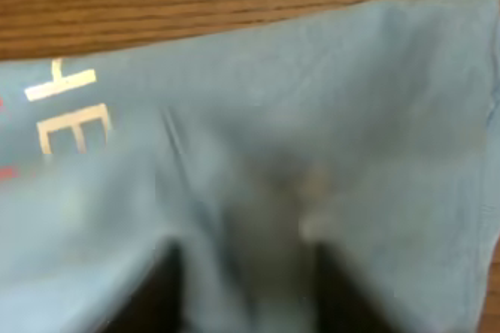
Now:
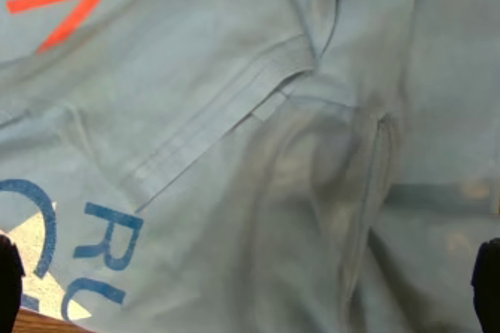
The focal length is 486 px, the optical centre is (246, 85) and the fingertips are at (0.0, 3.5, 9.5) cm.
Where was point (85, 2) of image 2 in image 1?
out of view
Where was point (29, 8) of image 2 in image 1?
out of view
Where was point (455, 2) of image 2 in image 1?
[405, 122]
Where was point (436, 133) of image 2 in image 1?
[399, 273]
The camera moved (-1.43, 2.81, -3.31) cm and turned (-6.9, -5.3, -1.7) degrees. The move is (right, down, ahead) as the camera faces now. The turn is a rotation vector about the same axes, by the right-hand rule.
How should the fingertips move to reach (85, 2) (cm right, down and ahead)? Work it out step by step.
In image 1: out of view, so can't triangulate
Depth: about 25.2 cm
Right of the camera = (x - centre x) * depth / focal length = (85 - 246) * 25.2 / 486 = -8.3 cm
Down from the camera = (y - centre y) * depth / focal length = (2 - 85) * 25.2 / 486 = -4.3 cm
From the fingertips = (right, down, depth) - fingertips = (-8.3, -4.3, 25.2) - (0.0, 3.5, 9.5) = (-8.3, -7.8, 15.7) cm
Between the fingers? no
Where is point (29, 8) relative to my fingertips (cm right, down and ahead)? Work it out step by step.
In image 1: out of view, so can't triangulate
Depth: about 25.9 cm
Right of the camera: about -11.7 cm
Down from the camera: about -4.2 cm
From the fingertips = (right, down, depth) - fingertips = (-11.7, -4.2, 25.9) - (0.0, 3.5, 9.5) = (-11.7, -7.7, 16.4) cm
Between the fingers? no
